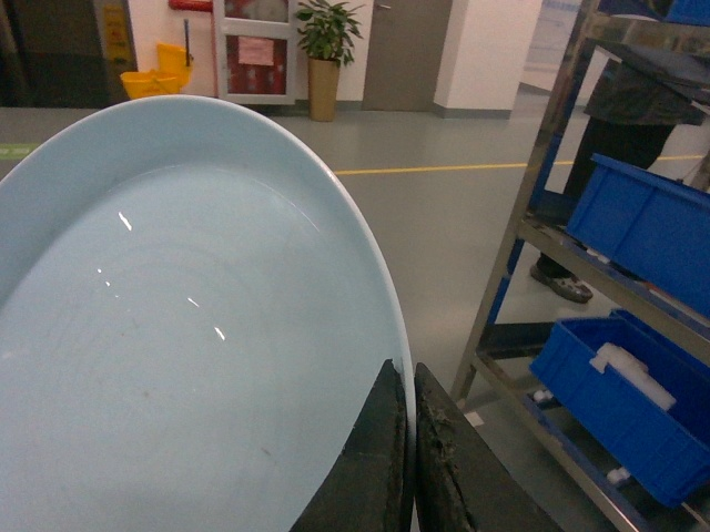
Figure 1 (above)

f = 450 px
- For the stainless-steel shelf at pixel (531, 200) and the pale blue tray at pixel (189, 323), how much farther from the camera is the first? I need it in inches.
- Close to 34 inches.
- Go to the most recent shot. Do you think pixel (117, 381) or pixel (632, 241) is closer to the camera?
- Pixel (117, 381) sits closer.
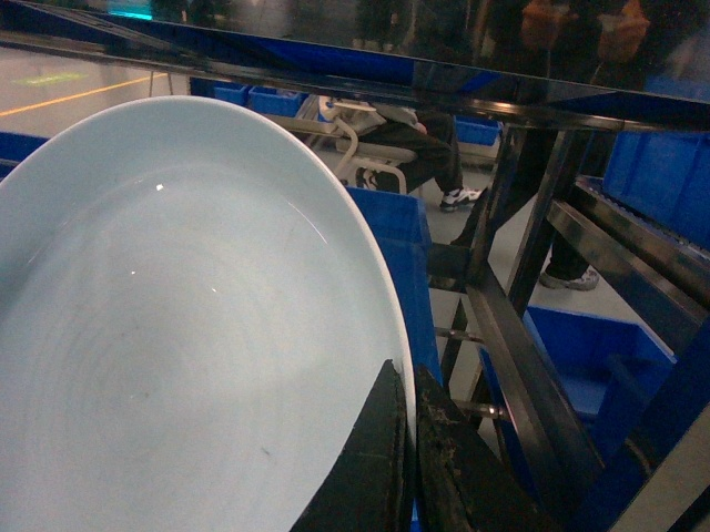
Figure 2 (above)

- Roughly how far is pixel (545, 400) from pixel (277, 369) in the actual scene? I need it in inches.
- About 22 inches apart.
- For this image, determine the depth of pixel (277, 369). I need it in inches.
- Approximately 5 inches.
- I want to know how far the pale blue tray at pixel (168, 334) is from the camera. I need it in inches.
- 5 inches.
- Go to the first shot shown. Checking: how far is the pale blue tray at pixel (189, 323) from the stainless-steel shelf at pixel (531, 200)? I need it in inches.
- They're about 39 inches apart.
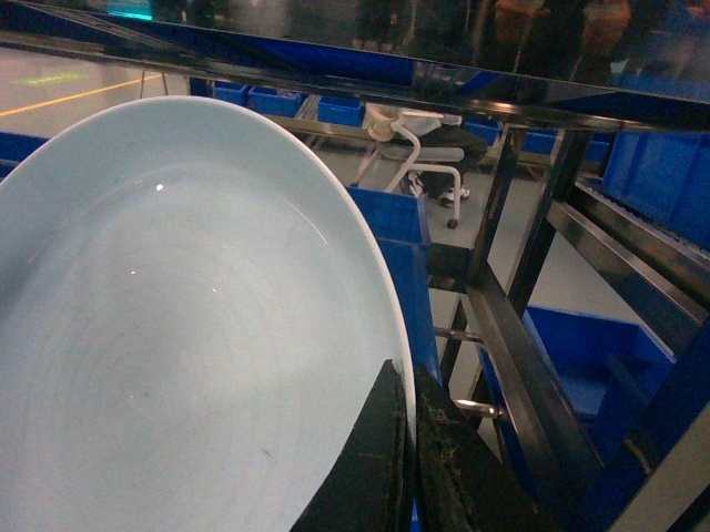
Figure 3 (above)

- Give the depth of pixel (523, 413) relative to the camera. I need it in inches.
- It's about 23 inches away.
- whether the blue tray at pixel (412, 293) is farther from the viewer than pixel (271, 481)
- yep
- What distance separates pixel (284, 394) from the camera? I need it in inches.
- 5 inches, roughly.
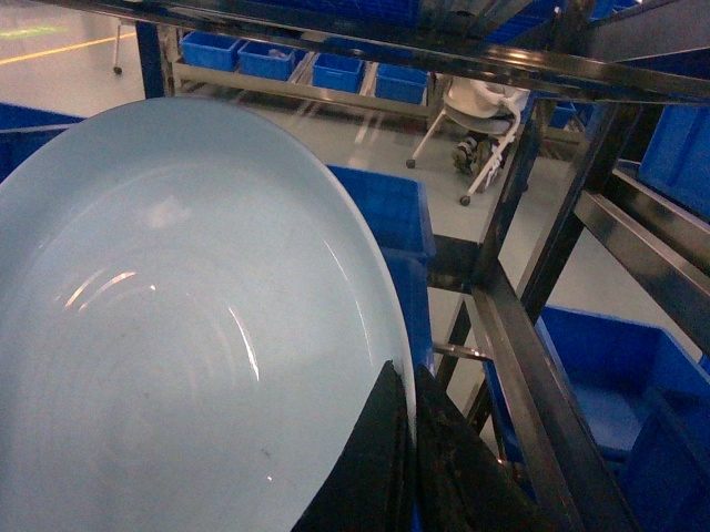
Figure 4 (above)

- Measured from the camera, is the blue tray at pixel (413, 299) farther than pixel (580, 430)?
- nope
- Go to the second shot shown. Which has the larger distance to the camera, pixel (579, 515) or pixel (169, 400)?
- I think pixel (579, 515).
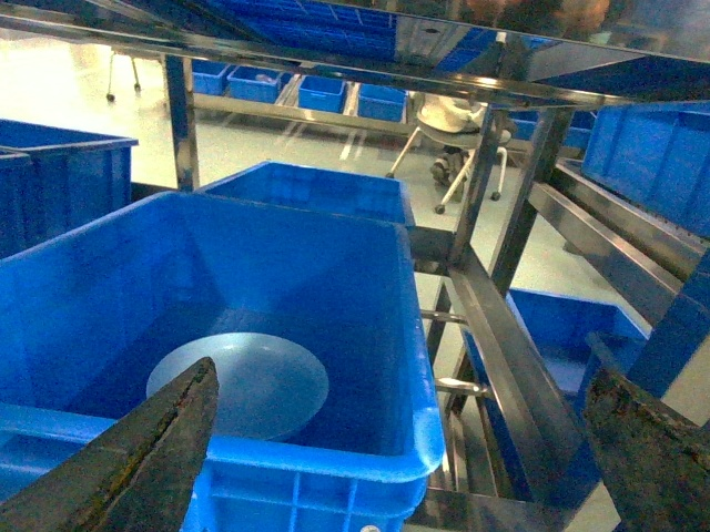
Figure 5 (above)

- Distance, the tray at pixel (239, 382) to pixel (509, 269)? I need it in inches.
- 28 inches or so.
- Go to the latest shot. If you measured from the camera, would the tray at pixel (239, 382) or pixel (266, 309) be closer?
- The tray at pixel (239, 382) is closest.
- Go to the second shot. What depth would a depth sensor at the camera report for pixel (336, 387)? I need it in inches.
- Approximately 4 inches.
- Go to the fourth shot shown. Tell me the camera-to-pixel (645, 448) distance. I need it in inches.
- Somewhere near 24 inches.
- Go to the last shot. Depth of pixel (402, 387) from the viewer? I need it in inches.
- 12 inches or so.
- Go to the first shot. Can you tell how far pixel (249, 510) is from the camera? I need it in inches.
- Around 4 inches.
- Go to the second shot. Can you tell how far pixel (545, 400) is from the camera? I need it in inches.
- 23 inches from the camera.
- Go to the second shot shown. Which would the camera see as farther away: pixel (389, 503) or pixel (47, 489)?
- Pixel (47, 489) sits farther back.
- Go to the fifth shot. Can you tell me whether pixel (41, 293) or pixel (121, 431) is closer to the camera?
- The closer one is pixel (121, 431).
